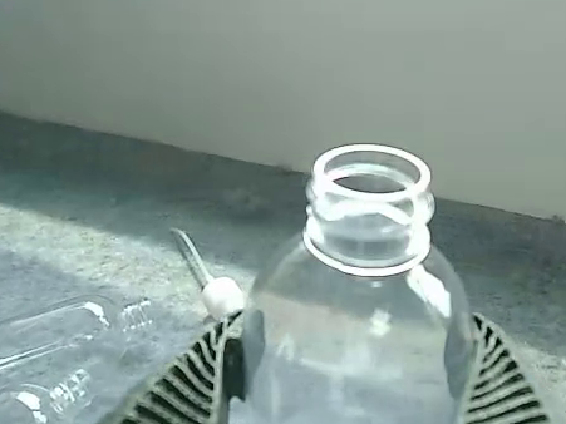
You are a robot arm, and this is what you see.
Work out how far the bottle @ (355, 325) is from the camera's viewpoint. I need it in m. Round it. 0.10 m
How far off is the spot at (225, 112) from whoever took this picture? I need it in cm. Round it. 55 cm
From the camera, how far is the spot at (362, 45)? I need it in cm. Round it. 46 cm
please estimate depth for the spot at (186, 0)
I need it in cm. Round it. 52 cm
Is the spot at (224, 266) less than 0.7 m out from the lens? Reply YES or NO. YES
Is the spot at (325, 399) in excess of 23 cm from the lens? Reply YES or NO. NO
